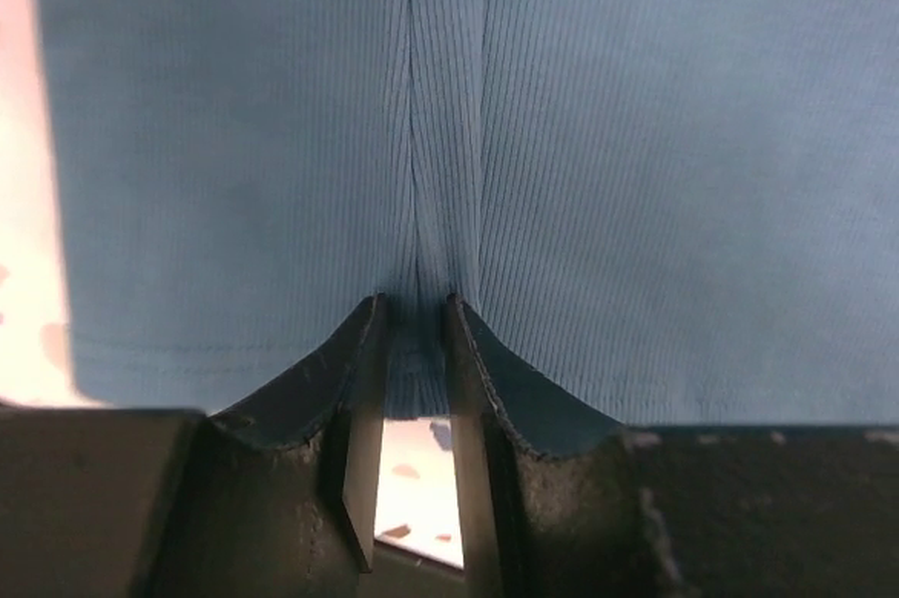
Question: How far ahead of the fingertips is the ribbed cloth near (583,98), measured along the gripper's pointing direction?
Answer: About 0.028 meters

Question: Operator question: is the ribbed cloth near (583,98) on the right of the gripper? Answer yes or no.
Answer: Yes

